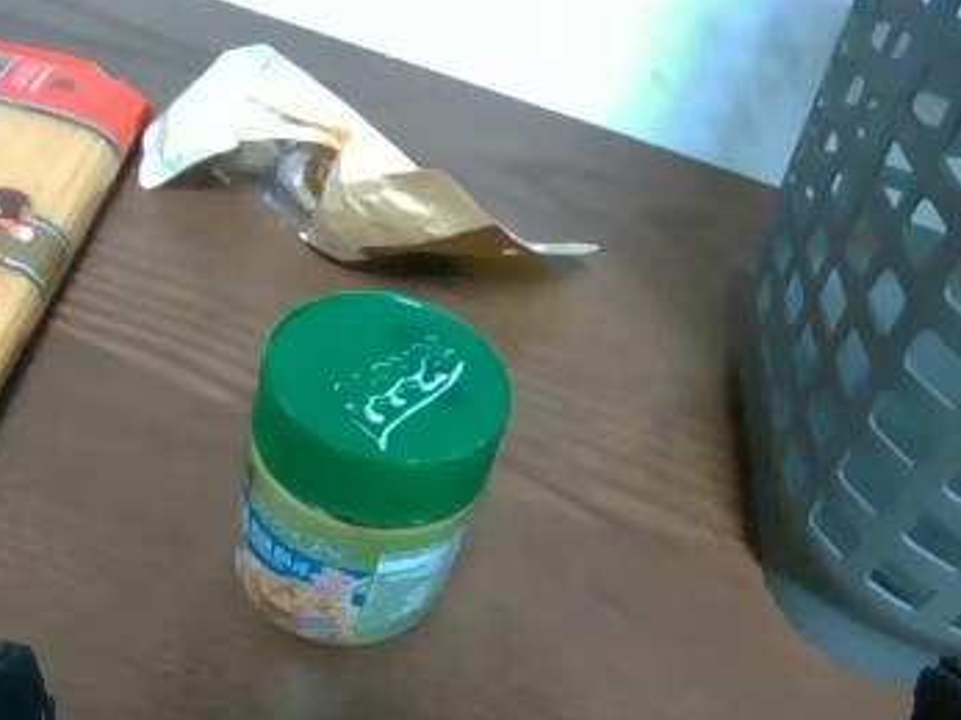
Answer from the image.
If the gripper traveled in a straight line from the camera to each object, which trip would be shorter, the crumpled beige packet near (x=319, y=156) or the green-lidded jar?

The green-lidded jar

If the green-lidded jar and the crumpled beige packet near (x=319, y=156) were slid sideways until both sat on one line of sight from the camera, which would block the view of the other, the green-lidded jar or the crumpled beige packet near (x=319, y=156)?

The green-lidded jar

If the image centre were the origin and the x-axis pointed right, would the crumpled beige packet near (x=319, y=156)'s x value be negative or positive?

Negative

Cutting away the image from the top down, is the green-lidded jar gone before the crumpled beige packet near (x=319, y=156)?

No

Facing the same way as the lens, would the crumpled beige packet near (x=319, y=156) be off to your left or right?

Left

